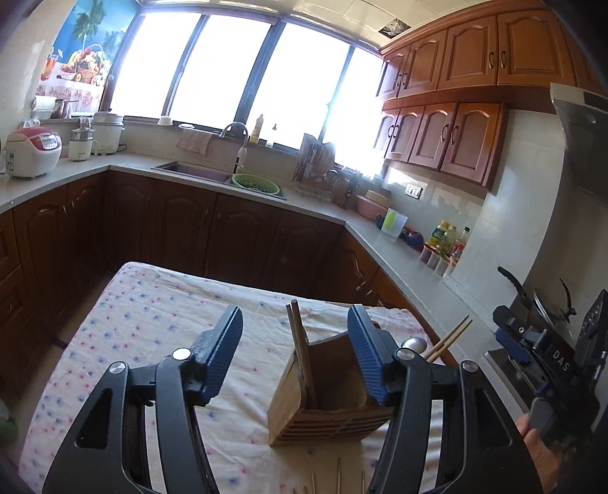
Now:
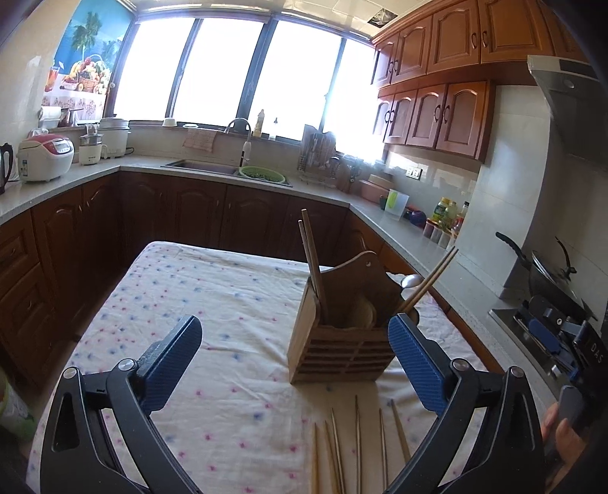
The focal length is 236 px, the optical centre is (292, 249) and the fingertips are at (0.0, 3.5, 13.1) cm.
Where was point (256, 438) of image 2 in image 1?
out of view
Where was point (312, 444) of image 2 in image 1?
out of view
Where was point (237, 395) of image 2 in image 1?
[212, 458]
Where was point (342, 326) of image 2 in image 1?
[329, 407]
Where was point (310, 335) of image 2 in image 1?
[293, 417]
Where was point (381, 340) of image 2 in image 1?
[372, 416]
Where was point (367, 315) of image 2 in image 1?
[359, 395]
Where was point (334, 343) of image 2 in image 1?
[320, 422]
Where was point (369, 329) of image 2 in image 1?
[360, 410]
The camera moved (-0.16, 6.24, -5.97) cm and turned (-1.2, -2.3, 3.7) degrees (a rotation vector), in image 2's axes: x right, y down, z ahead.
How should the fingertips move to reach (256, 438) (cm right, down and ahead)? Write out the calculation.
In image 1: out of view, so can't triangulate
Estimated depth ≈ 19.8 cm
Right of the camera ≈ -4.1 cm
Down from the camera ≈ 21.2 cm
Offset = (right, down, depth) − fingertips = (-4.1, 21.2, 19.8) − (0.0, 3.5, 13.1) = (-4.1, 17.7, 6.7) cm
Would closing now pinch that exact spot? no
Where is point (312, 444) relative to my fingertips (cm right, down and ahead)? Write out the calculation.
In image 1: out of view, so can't triangulate
Estimated depth ≈ 20.3 cm
Right of the camera ≈ 2.3 cm
Down from the camera ≈ 22.7 cm
Offset = (right, down, depth) − fingertips = (2.3, 22.7, 20.3) − (0.0, 3.5, 13.1) = (2.3, 19.2, 7.2) cm
Would closing now pinch that exact spot? no
